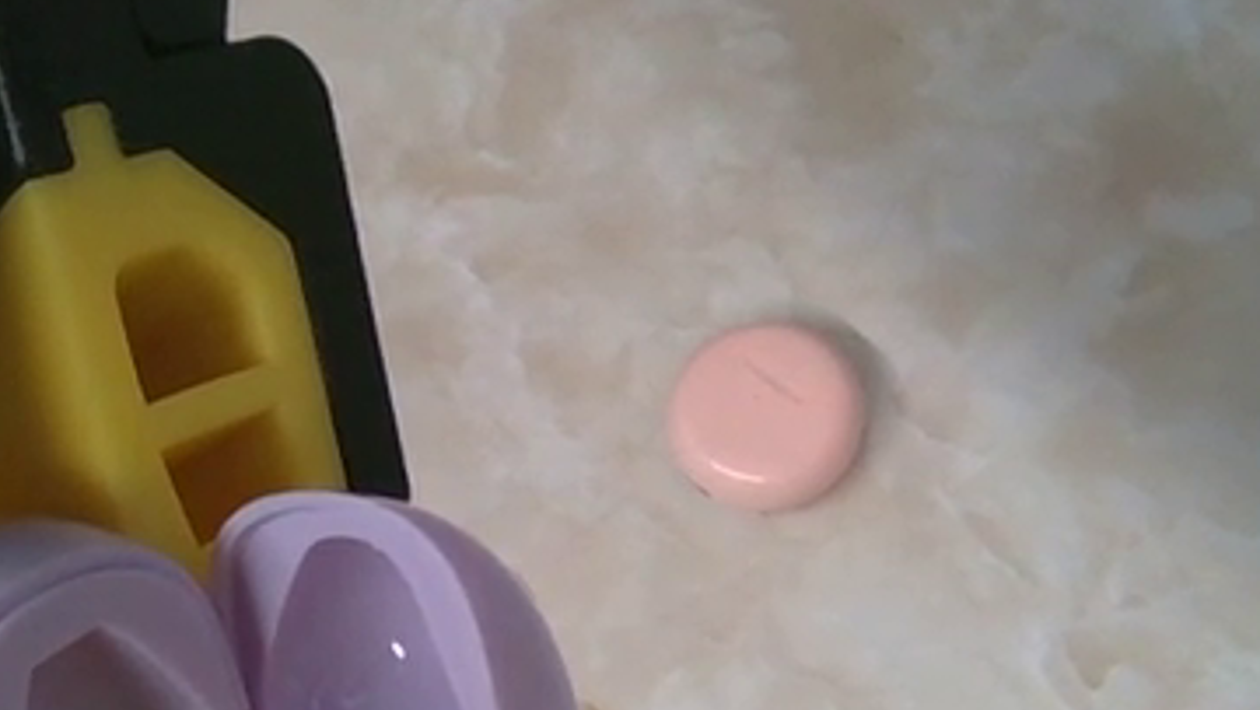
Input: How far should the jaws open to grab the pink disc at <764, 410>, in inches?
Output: 1.9
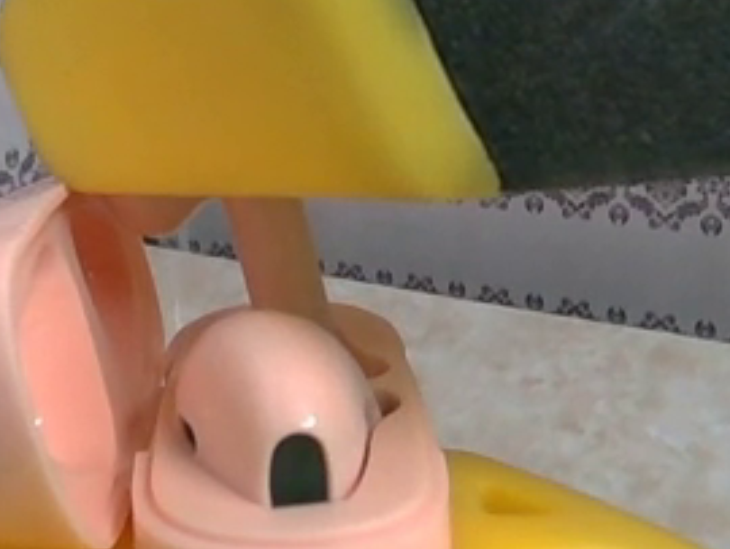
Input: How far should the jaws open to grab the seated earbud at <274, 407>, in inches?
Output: 0.5
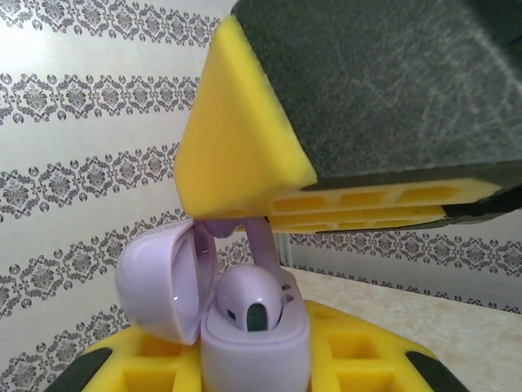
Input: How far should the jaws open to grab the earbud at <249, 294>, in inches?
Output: 0.5
